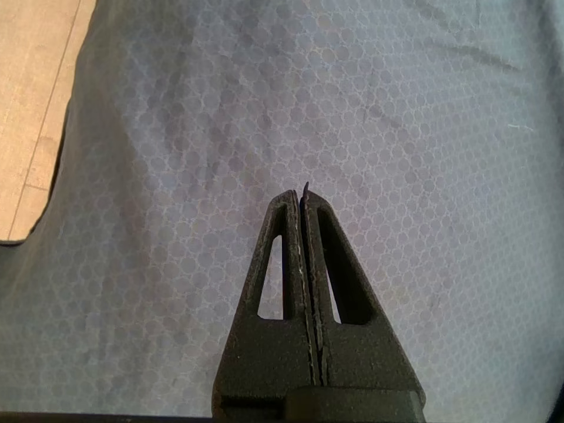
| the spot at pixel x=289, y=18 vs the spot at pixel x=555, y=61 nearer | The spot at pixel x=289, y=18. |
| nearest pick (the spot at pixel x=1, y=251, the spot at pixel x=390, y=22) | The spot at pixel x=390, y=22. |
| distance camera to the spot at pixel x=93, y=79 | 191 millimetres. |
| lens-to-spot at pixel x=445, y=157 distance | 225 millimetres. |
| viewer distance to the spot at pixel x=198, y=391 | 175 millimetres. |
